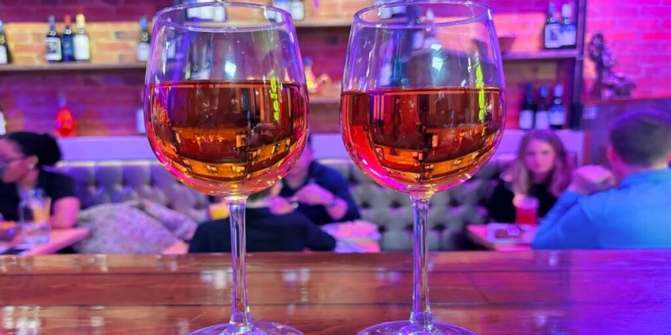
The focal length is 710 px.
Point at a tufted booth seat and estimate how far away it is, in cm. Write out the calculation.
Position in the image: (363, 190)
Edge pixels: (61, 170), (483, 211)
Apparent size = √((483 − 61)² + (211 − 170)²) = 424 px
Real size ≈ 264.5 cm
Distance = focal length × real size ÷ apparent size = 710 × 264.5 ÷ 424 = 442.9 cm
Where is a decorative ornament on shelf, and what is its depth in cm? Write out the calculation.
Position in the image: (606, 72)
Edge pixels: (592, 35), (616, 97)
Apparent size = √((616 − 592)² + (97 − 35)²) = 66 px
Real size ≈ 41.3 cm
Distance = focal length × real size ÷ apparent size = 710 × 41.3 ÷ 66 = 444.3 cm
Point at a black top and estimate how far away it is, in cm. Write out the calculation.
Position in the image: (263, 234)
Edge pixels: (194, 235), (331, 235)
Apparent size = 331 − 194 = 137 px
Real size ≈ 60.8 cm
Distance = focal length × real size ÷ apparent size = 710 × 60.8 ÷ 137 = 315.1 cm
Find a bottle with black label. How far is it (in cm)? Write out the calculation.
Position in the image: (67, 40)
Edge pixels: (67, 16), (68, 61)
Apparent size = √((68 − 67)² + (61 − 16)²) = 45 px
Real size ≈ 28.0 cm
Distance = focal length × real size ÷ apparent size = 710 × 28.0 ÷ 45 = 441.8 cm
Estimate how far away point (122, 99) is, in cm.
458.5
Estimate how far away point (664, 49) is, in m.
4.541
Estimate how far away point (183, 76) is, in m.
1.725
